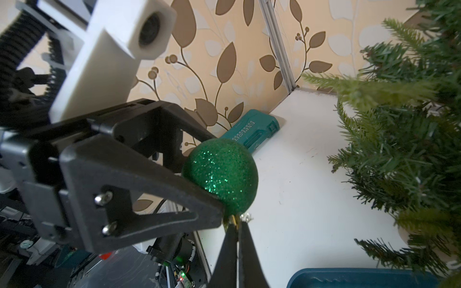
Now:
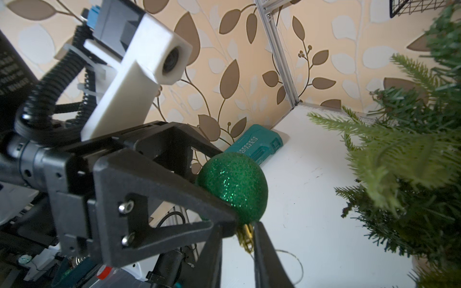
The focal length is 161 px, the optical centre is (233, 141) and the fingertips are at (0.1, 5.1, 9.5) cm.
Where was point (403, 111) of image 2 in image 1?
[390, 67]
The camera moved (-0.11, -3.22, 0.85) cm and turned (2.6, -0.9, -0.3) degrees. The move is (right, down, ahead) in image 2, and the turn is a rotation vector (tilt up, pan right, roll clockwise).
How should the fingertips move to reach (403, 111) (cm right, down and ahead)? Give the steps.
Same point in image 1: (390, 67)
Lens distortion: small, but non-square pixels can throw off triangulation
Depth ≈ 14.0 cm
Right of the camera ≈ 14.8 cm
Down from the camera ≈ -2.4 cm
Offset = (right, down, depth) − fingertips = (14.8, -2.4, 14.0) − (0.1, 5.1, 9.5) = (14.7, -7.5, 4.5) cm
Between the fingers? no
